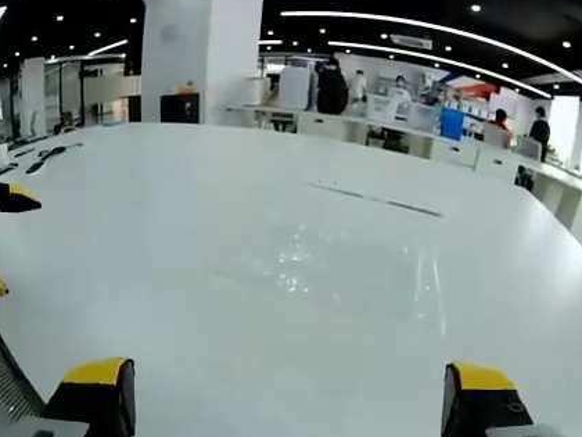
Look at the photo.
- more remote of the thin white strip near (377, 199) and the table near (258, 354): The thin white strip.
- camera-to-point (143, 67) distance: 254.1 cm.
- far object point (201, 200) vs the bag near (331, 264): Point (201, 200).
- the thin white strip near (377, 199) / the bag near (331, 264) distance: 28.0 cm.
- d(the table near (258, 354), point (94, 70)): 667.8 cm.
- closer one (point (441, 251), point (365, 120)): Point (441, 251).
